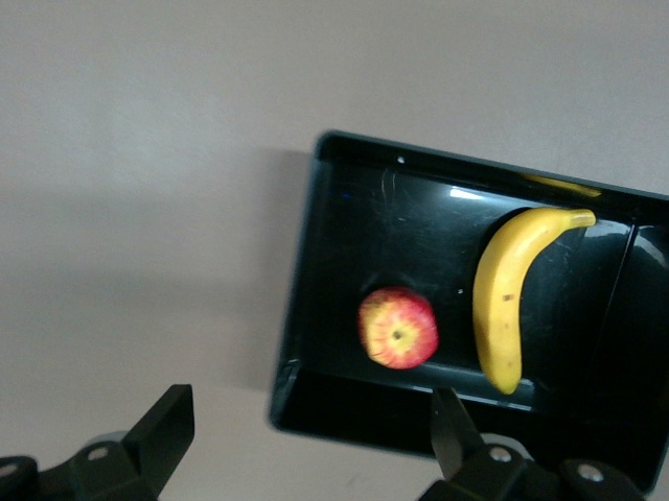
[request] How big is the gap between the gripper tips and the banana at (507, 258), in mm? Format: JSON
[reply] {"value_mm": 259}
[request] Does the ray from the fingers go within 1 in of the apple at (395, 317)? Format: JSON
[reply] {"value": false}
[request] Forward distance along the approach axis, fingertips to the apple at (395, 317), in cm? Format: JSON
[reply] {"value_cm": 18.1}
